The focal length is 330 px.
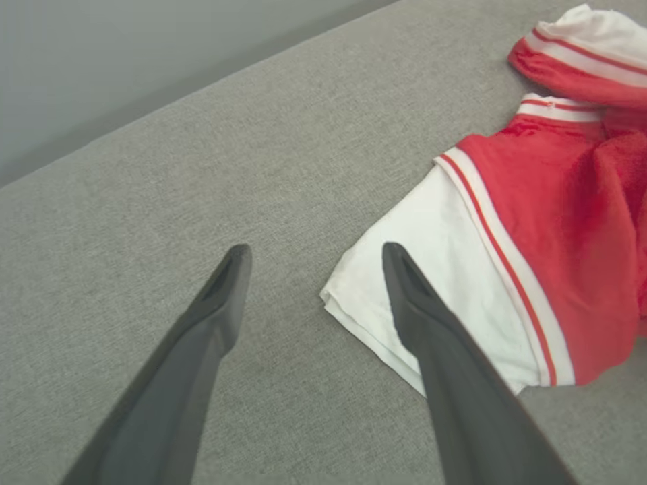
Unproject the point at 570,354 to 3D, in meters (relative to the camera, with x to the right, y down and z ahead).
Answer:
(0.131, 0.059, 0.179)

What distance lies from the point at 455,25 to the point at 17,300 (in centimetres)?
37.4

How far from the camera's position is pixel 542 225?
19.7 cm

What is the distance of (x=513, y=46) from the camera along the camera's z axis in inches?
9.98

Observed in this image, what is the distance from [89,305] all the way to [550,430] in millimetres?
277

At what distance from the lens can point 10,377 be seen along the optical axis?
0.589ft

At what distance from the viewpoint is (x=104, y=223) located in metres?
0.205

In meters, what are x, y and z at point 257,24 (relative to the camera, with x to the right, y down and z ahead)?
(-0.084, -0.283, 0.409)

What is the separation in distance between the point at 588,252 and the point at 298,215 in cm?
16.5

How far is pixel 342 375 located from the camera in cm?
19.5

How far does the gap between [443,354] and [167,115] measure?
0.246 meters

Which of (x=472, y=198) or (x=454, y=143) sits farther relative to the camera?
(x=454, y=143)

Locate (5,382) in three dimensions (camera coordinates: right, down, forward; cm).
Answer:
(-18.7, 8.4, 17.8)

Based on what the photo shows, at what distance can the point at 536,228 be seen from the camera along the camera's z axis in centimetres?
19.6

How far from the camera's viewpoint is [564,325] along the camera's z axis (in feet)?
0.592

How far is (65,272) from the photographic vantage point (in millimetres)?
196

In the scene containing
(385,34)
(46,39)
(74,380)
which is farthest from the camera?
(46,39)

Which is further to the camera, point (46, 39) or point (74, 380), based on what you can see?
point (46, 39)

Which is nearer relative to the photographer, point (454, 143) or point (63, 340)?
point (63, 340)

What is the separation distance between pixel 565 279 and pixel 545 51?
0.529ft

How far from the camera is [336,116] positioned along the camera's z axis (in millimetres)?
230

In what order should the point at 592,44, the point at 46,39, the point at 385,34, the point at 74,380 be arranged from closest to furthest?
the point at 74,380 < the point at 592,44 < the point at 385,34 < the point at 46,39

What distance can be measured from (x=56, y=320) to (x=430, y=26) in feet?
1.119
